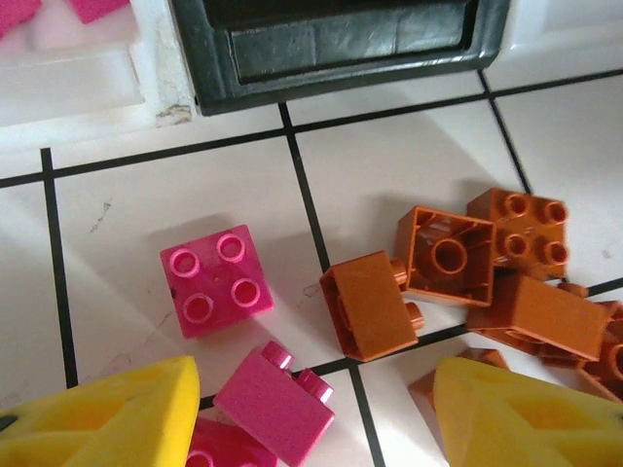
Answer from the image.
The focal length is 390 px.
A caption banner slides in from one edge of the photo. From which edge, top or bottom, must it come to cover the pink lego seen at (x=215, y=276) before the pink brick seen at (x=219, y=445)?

top

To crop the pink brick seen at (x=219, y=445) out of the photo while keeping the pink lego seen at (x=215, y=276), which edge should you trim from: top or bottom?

bottom

